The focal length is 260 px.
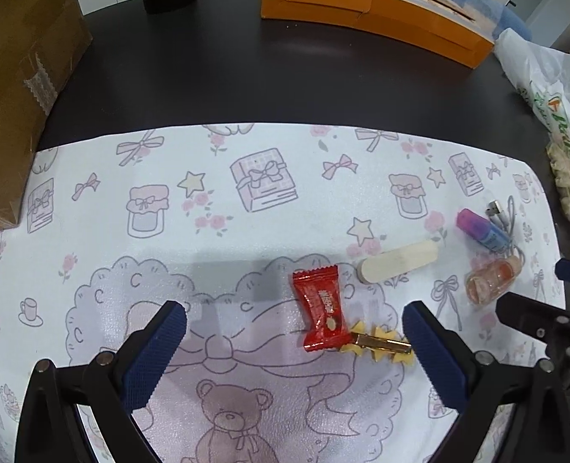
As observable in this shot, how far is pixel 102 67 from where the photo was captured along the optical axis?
189 millimetres

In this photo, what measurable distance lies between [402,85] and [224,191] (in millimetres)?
211

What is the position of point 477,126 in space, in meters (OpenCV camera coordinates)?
(0.221, -0.121, 0.223)

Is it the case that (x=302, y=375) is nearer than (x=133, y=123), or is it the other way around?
(x=302, y=375)

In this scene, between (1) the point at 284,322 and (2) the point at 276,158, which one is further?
(2) the point at 276,158

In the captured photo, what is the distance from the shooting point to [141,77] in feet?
0.615

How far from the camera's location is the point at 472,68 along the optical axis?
0.269m

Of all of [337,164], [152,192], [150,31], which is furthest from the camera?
[150,31]

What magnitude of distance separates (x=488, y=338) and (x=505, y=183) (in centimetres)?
16.7

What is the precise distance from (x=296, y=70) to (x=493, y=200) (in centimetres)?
22.7

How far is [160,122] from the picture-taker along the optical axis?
0.174 meters

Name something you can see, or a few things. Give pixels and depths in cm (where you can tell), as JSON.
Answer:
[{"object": "white plastic bag", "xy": [563, 91]}, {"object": "mat", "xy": [245, 209], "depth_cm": 16.2}, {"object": "orange carton", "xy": [372, 10], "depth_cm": 21.3}, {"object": "red candy wrapper", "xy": [322, 310], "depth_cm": 13.6}, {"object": "brown cardboard box", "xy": [4, 91]}, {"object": "pale wooden stick", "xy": [397, 260], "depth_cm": 15.5}]

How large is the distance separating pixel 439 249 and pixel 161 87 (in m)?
0.264

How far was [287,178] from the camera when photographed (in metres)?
0.171

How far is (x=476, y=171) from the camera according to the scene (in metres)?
0.200

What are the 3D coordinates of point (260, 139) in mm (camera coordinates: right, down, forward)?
(-18, -66, 178)

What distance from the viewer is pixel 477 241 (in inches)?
6.95

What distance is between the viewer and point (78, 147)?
160mm
